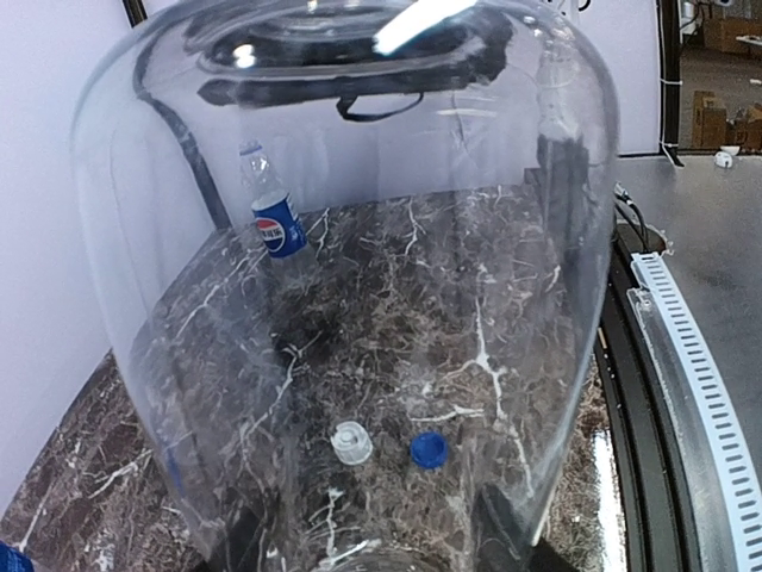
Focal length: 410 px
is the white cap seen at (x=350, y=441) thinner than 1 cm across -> no
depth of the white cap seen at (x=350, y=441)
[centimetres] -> 33.5 cm
